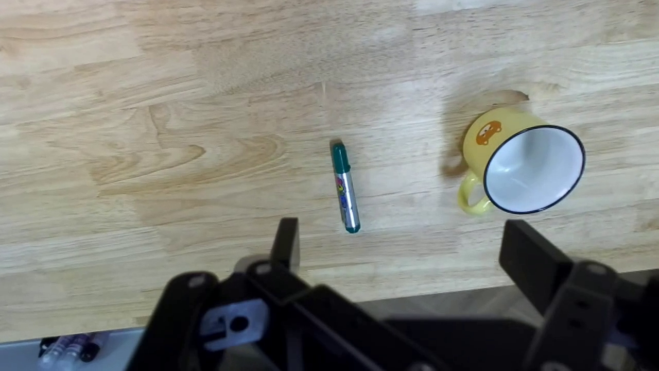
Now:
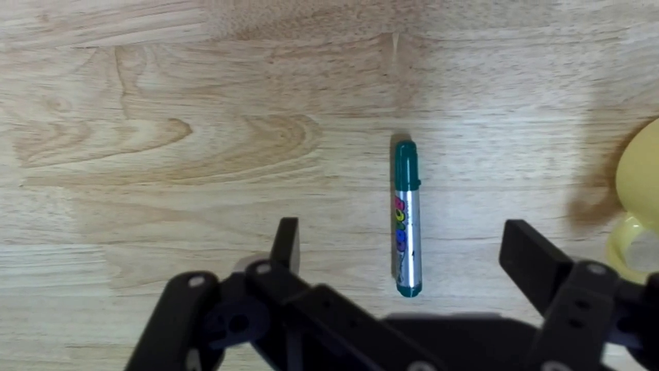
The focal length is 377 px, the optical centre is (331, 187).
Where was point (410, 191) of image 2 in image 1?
[344, 173]
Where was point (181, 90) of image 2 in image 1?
[195, 127]
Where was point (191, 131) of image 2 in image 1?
[205, 151]
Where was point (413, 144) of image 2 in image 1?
[342, 145]
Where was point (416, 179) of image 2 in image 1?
[347, 165]
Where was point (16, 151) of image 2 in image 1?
[91, 175]
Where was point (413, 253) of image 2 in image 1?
[351, 208]
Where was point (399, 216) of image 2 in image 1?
[340, 188]
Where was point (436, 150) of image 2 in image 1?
[357, 146]
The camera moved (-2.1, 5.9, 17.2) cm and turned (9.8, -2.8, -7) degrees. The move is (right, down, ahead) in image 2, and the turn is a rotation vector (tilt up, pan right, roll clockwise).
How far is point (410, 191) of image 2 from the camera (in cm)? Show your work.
In image 1: (344, 173)
Lens distortion: small
Without the rotation = (344, 173) rotated by (-9.8, 2.8, 7) degrees = (360, 241)
Disparity in x = 360 - 410 = -50 px
Pixels from centre = 360 - 331 = 29 px
Depth = (focal length × move right - pixels from centre × move ahead) / disparity = (377 × (-2.1) - 29 × 17.2) / (-50) = (-791.7 - 498.8) / (-50) = -1290.5 / (-50) = 25.8 cm
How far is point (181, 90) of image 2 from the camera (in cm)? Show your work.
In image 1: (195, 127)
Lens distortion: small
Without the rotation = (195, 127) rotated by (-9.8, 2.8, 7) degrees = (222, 178)
Disparity in y = 178 - 90 = 88 px
Pixels from centre = 178 - 187 = -9 px
Depth = (focal length × move down - pixels from centre × move ahead) / disparity = (377 × 5.9 - (-9) × 17.2) / 88 = (2224.3 - (-154.8)) / 88 = 2379.1 / 88 = 27.0 cm
